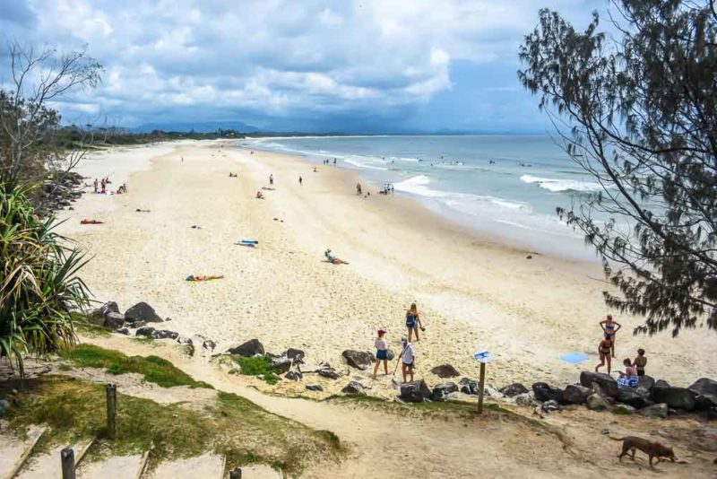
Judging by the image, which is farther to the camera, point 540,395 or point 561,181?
point 561,181

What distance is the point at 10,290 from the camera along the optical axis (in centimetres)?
688

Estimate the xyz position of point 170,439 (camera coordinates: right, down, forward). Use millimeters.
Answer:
(-2385, 2533, 6695)

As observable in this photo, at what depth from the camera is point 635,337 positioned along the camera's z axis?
14.5m

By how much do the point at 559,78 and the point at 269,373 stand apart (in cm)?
759

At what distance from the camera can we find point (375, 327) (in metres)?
14.6

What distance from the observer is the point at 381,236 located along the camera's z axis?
26172mm

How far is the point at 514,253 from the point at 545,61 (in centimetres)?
1589

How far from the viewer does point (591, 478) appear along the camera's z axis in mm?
6988

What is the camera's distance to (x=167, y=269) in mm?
18281

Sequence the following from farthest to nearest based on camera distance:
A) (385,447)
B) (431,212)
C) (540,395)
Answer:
(431,212) → (540,395) → (385,447)

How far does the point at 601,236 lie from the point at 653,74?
8.48 feet

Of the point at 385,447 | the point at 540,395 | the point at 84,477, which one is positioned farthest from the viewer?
the point at 540,395

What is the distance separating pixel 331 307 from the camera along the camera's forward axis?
52.1 feet

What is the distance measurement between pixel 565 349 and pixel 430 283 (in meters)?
5.93

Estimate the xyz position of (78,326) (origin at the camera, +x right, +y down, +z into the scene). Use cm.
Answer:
(-601, 187, 1130)

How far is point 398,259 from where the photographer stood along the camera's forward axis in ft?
71.9

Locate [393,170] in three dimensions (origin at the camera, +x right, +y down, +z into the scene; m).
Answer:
(4.24, -8.21, 63.16)

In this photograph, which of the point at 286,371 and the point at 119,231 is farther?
the point at 119,231

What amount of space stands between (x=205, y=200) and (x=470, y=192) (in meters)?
21.4

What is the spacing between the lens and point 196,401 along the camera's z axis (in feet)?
26.3

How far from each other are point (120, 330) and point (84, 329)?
34.9 inches

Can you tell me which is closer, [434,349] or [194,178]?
[434,349]
